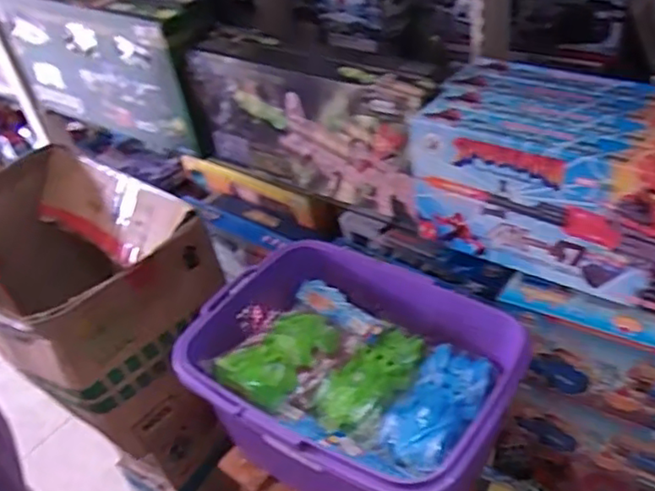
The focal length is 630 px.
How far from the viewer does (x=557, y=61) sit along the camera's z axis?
3.319ft

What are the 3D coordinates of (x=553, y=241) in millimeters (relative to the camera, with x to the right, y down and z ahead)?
(281, -5, 774)

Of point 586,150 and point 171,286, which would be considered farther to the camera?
point 171,286

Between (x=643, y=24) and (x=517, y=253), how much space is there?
415mm

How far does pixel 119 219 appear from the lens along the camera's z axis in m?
1.084

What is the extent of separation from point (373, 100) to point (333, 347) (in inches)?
13.44

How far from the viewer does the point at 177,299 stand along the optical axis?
957 millimetres

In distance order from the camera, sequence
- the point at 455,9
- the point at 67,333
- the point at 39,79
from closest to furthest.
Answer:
the point at 67,333, the point at 455,9, the point at 39,79

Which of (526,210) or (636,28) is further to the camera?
(636,28)

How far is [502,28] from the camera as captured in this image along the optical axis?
3.308 feet

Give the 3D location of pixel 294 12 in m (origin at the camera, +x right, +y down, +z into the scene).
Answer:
(-0.066, -0.473, 1.310)

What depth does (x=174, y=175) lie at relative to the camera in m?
1.372

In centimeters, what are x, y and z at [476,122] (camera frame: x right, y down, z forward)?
(18.1, -14.9, 76.6)

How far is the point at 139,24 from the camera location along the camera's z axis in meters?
1.019

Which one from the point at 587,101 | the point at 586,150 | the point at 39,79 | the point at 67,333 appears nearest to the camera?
the point at 586,150

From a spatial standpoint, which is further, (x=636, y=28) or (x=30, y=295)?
(x=30, y=295)

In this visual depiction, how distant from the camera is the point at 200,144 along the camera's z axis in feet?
3.729

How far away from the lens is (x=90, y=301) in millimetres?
871

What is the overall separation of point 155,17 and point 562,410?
859 mm

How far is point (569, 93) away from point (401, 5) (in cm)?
48.0

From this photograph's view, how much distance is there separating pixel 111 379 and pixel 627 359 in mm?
712

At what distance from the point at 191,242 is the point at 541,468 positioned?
817 millimetres

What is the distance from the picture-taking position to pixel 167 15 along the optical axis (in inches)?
40.15
